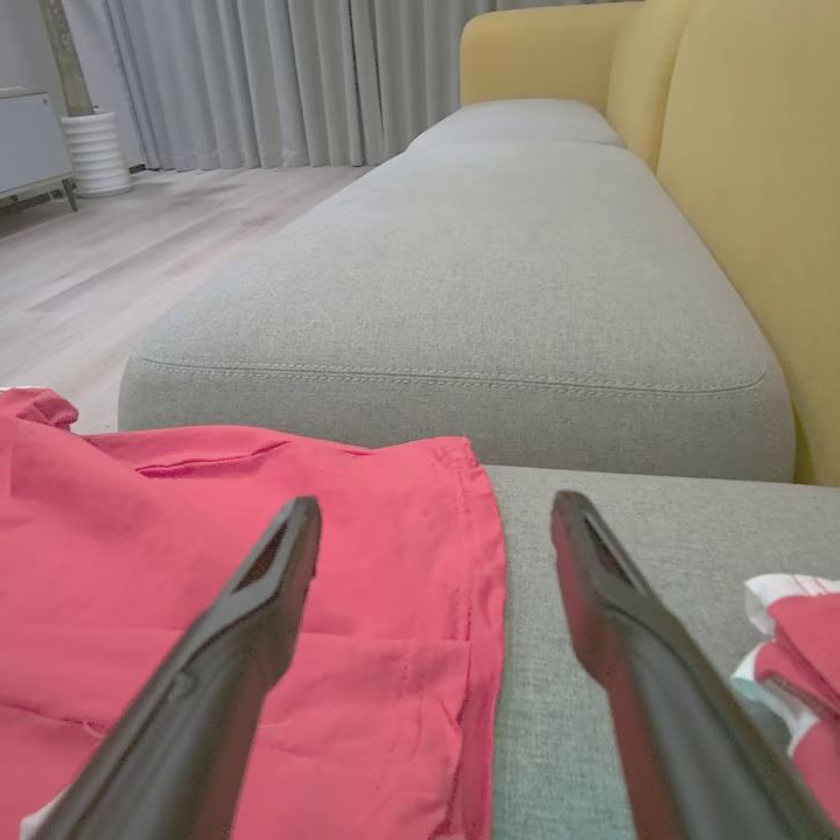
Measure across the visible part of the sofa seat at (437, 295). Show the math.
Actual size ≈ 47.2 cm
Endpoints: (211, 280), (750, 317)
Apparent size = √((750 − 211)² + (317 − 280)²) = 540 px
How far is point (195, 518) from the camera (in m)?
0.216
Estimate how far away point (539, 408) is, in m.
0.403
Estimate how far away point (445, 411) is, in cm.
41.5
